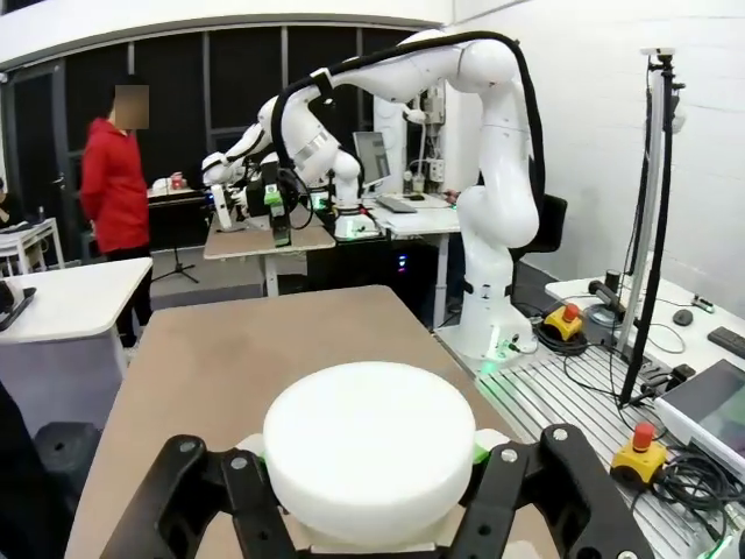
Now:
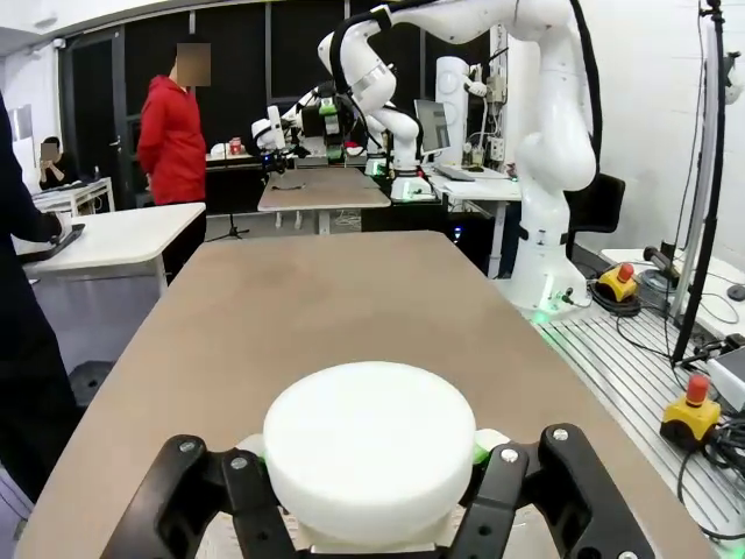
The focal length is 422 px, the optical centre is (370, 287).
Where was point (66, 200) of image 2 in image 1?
[13, 244]
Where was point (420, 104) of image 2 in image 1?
[360, 136]
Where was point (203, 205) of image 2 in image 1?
[150, 261]
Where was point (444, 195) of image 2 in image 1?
[387, 230]
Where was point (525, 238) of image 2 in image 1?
[470, 291]
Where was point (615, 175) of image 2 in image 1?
[557, 194]
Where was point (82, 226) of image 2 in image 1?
[33, 290]
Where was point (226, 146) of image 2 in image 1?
[167, 181]
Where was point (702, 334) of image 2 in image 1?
[649, 363]
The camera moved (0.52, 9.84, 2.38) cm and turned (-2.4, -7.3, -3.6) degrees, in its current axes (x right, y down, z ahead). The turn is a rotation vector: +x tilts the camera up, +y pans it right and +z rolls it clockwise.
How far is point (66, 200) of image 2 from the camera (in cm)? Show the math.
Same point in image 1: (13, 244)
Lens distortion: too large to triangulate
Depth ~ 290.6 cm
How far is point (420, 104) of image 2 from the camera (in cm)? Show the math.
Same point in image 1: (360, 136)
Lens distortion: too large to triangulate
Depth ~ 267.3 cm
